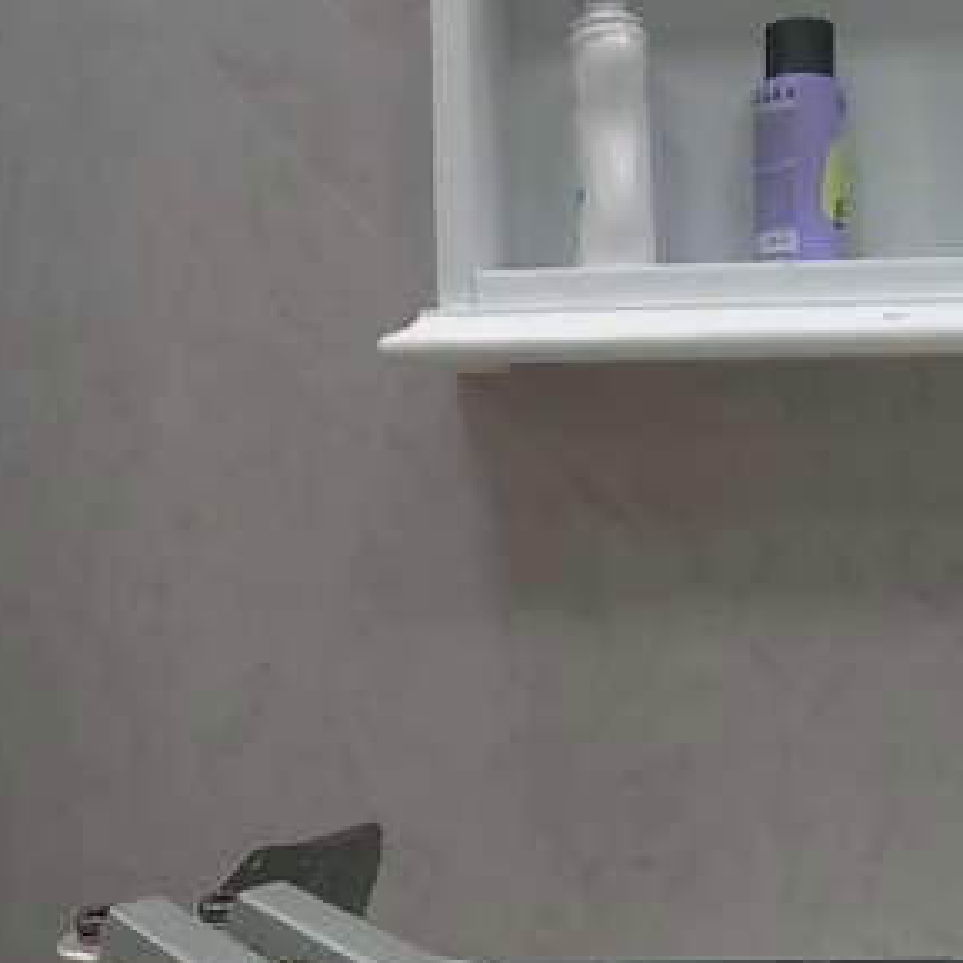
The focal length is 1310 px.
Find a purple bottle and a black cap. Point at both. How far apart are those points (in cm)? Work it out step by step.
Purple bottle: pixel (804, 194), depth ~ 62.7 cm
Black cap: pixel (798, 44), depth ~ 62.5 cm
Difference across the image ~ 7.2 cm
Depth difference = 62.7 - 62.5 = 0.2 cm
Total distance = sqrt(difference across the image**2 + depth difference**2) = sqrt(7.2**2 + 0.2**2) = 7.2 cm
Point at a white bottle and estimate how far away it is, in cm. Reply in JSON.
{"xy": [611, 121], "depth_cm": 62.0}
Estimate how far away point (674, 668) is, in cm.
71.0
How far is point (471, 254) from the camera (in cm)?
61.0
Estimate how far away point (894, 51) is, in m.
0.665
